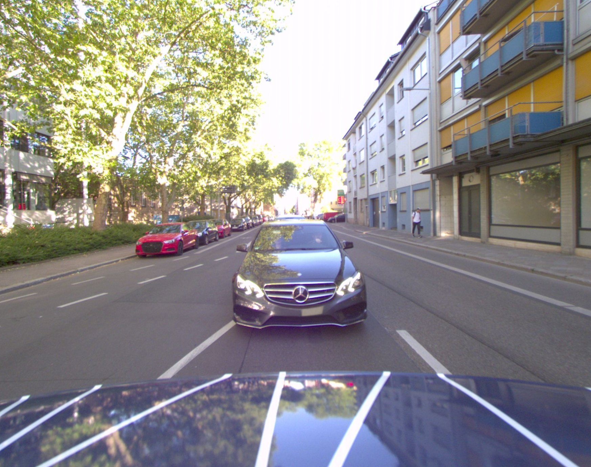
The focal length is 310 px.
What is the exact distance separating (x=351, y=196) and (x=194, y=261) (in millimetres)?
33327

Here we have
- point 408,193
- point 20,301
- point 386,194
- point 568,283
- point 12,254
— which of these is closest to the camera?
point 20,301

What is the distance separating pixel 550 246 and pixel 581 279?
3690mm

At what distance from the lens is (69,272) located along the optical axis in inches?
378

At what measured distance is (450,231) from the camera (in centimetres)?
1777

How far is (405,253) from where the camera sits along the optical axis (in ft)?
42.8

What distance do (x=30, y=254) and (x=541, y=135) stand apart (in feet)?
56.7

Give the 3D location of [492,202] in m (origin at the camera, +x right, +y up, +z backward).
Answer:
(8.41, 1.36, -13.49)

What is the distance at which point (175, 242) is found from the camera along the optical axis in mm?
12545

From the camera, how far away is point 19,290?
7491mm

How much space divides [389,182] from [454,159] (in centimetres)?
1344

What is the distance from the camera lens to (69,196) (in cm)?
4023

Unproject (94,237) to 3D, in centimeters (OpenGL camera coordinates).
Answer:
(-939, -15, -1395)

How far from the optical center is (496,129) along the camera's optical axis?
422 inches

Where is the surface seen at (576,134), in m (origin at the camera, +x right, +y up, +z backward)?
(7.51, 2.66, -8.43)

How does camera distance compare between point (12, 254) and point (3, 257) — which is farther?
point (12, 254)

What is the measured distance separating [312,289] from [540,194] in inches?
569

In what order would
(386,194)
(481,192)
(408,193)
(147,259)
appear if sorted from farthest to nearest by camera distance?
(386,194), (408,193), (481,192), (147,259)

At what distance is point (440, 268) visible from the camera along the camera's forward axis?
9.59 m

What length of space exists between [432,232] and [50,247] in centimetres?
1843

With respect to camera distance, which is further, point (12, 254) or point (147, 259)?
point (147, 259)

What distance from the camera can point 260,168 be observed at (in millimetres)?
32613

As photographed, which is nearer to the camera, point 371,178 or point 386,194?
point 386,194
